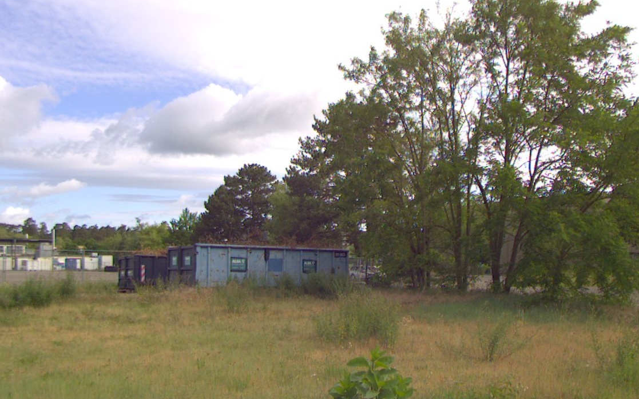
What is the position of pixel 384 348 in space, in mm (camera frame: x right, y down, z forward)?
(1061, 2369, 9102)

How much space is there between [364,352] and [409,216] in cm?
1108

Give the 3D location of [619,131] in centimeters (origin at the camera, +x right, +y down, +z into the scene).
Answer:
(692, -147, 1332)

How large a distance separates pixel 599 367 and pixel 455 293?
9.06 m

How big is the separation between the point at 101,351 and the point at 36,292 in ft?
22.5

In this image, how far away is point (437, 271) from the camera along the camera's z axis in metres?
18.1

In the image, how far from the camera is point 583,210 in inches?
628

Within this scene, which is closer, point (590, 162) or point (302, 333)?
point (302, 333)

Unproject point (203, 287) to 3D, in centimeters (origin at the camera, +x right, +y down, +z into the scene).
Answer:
(-352, 259, 1691)

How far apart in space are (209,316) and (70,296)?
4581 millimetres

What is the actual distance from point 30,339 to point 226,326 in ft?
12.1

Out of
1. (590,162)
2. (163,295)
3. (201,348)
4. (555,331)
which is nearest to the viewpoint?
(201,348)

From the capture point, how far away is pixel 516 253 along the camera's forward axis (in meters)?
16.4

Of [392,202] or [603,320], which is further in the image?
[392,202]

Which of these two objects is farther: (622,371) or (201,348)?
(201,348)

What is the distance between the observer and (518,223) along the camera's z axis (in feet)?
53.8

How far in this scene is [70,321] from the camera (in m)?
11.7

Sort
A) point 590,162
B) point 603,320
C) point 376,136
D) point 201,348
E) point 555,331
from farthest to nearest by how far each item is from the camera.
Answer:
point 376,136, point 590,162, point 603,320, point 555,331, point 201,348

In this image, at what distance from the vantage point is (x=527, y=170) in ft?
57.1

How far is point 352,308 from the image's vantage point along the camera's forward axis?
10.4 m

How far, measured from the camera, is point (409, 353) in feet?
28.4

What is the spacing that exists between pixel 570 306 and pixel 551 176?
6304mm

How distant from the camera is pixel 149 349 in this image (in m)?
8.61
